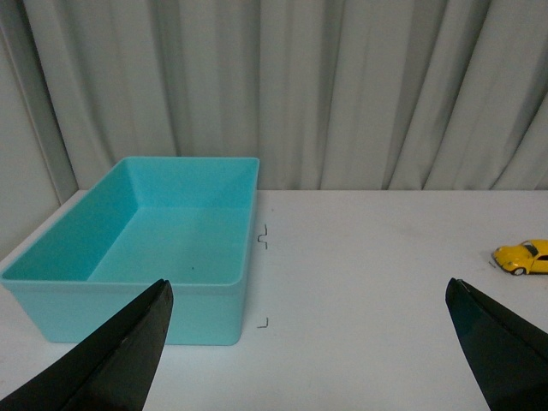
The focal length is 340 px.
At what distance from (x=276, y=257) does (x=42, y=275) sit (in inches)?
11.67

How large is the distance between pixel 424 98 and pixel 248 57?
0.981ft

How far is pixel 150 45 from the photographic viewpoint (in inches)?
20.30

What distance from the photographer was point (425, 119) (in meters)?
0.593

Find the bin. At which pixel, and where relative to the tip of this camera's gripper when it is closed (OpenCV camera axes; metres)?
(215, 309), offset (-0.066, 0.076, 0.235)

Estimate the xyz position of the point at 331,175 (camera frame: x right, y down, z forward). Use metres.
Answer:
(0.109, -0.066, 0.643)

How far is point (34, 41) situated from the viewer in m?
0.536

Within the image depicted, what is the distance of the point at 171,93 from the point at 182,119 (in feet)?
0.148

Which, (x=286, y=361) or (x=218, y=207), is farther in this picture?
(x=218, y=207)

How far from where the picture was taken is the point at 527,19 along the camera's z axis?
1.677ft

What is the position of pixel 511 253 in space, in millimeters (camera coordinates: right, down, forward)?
(334, 61, 475)

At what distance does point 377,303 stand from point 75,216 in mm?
416

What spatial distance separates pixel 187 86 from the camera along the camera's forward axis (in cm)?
55.9

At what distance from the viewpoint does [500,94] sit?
572 millimetres

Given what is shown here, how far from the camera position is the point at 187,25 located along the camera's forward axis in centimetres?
50.9

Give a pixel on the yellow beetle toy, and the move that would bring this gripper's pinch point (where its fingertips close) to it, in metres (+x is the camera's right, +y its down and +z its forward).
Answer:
(524, 255), offset (0.336, 0.041, 0.364)

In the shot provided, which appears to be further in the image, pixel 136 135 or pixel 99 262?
pixel 136 135

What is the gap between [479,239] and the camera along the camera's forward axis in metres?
0.569

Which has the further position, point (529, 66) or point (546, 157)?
point (546, 157)
